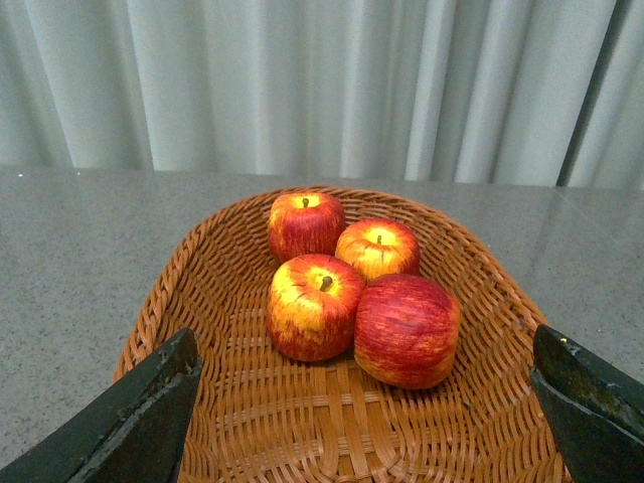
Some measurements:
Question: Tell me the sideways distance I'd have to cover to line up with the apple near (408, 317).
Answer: Should be 3.9cm to the right.

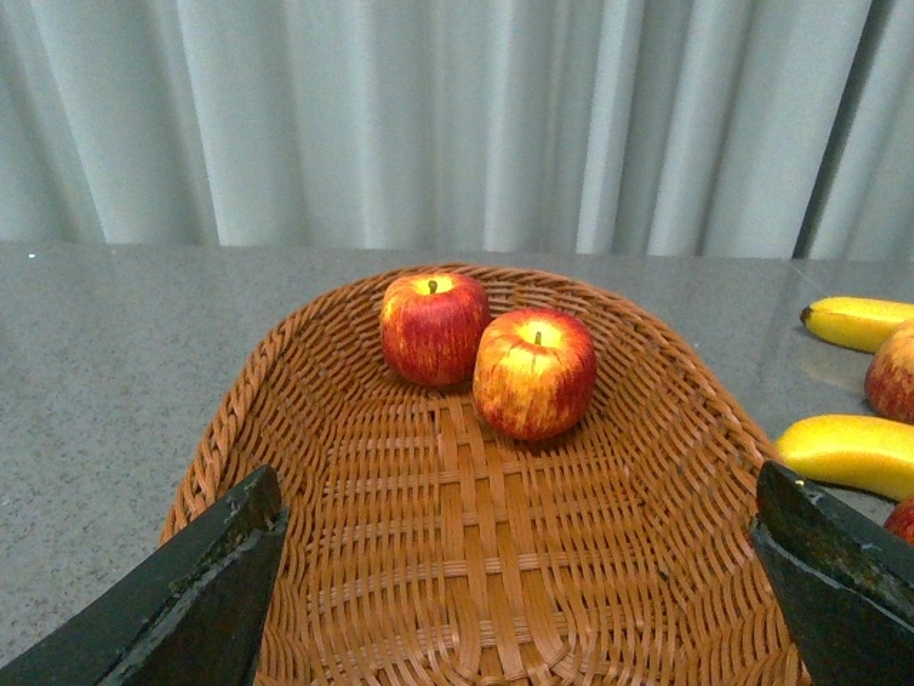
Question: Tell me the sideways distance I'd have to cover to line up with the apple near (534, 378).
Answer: Should be 2.9cm to the right.

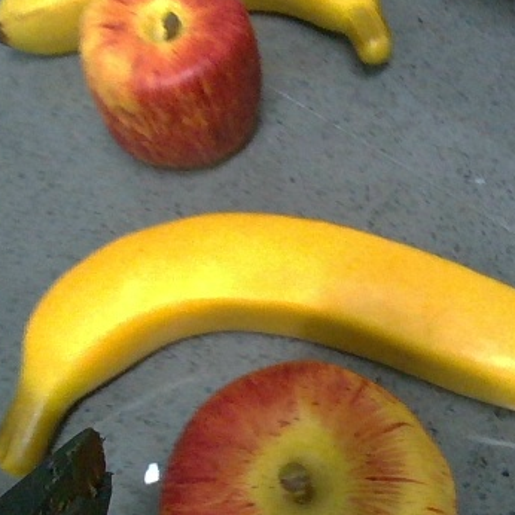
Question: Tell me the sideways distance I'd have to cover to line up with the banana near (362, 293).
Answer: Should be 1.3cm to the right.

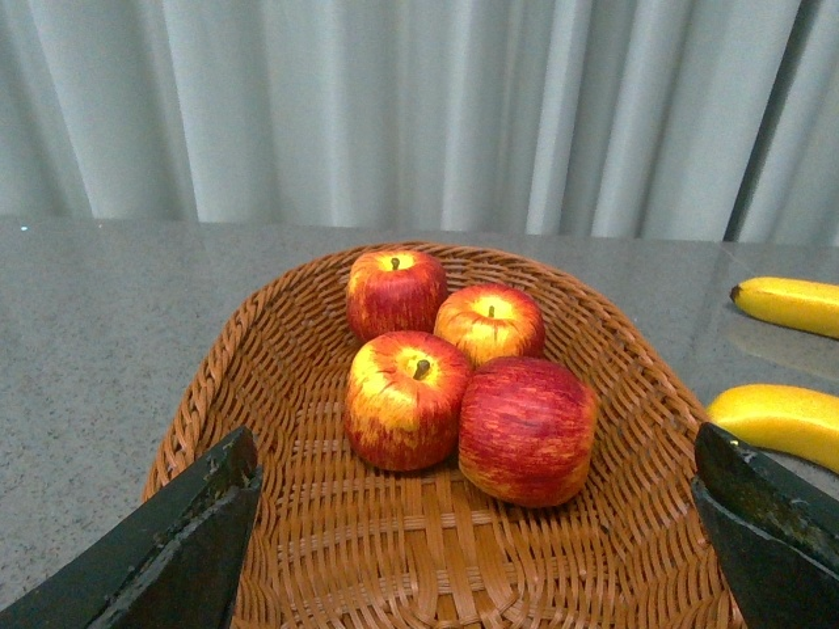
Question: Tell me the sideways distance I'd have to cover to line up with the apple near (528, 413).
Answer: Should be 3.7cm to the right.

